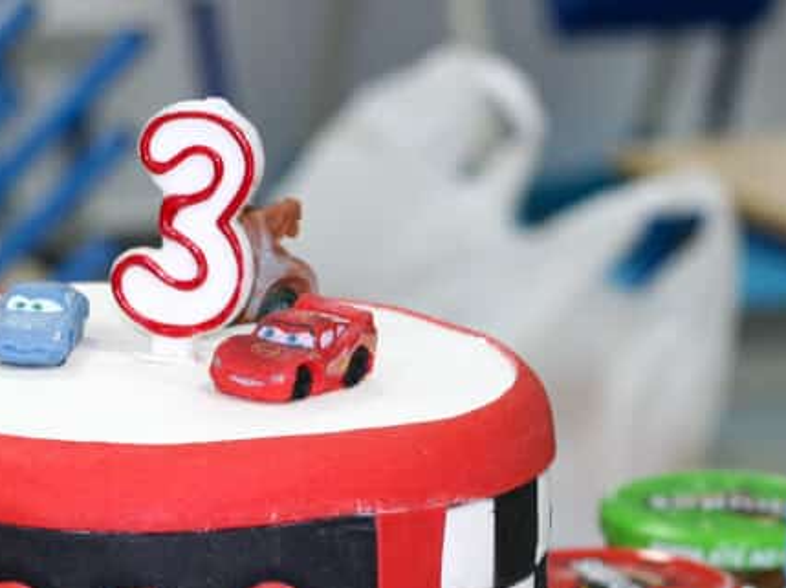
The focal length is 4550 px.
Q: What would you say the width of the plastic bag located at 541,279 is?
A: 0.2 metres.
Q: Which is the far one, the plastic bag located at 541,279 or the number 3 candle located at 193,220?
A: The plastic bag.
